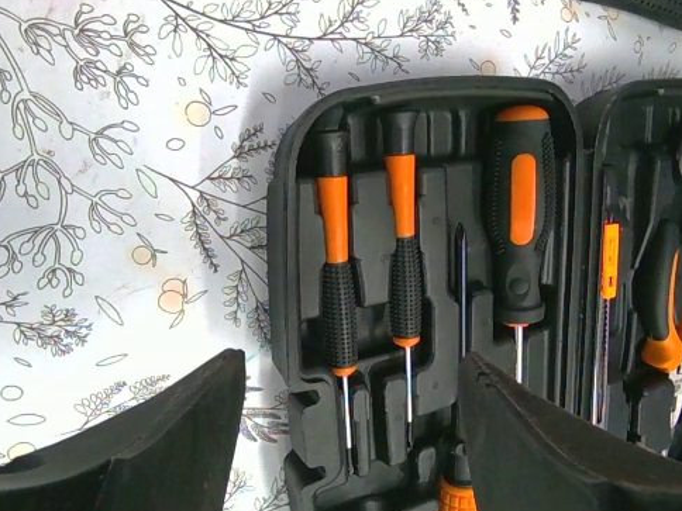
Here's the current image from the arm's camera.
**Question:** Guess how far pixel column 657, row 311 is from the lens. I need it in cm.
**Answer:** 30.1 centimetres

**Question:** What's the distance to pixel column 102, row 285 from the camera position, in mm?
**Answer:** 195 millimetres

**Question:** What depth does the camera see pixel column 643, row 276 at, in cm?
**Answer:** 30.3 centimetres

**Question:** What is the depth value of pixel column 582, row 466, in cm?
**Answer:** 6.9 centimetres

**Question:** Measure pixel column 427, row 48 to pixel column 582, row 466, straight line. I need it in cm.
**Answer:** 20.5 centimetres

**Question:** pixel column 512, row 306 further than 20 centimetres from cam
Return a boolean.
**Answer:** true

